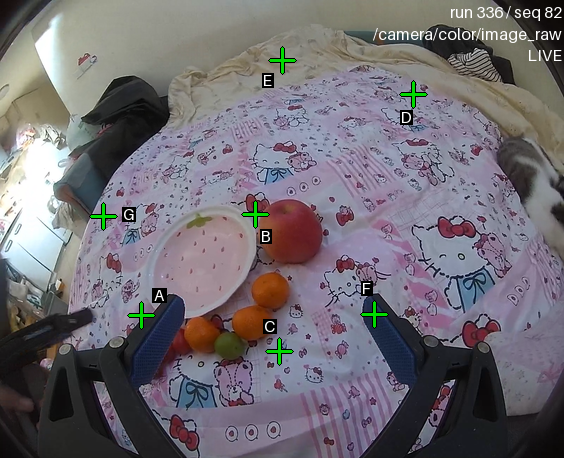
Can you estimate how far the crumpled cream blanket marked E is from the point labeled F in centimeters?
140.2 cm

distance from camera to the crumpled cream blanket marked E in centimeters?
98.9 cm

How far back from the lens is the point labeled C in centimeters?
20.2 cm

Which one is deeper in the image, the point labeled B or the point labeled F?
the point labeled B

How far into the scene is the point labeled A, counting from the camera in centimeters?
27.3 cm

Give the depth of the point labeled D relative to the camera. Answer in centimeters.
45.7 cm

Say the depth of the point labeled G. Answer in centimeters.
44.1 cm

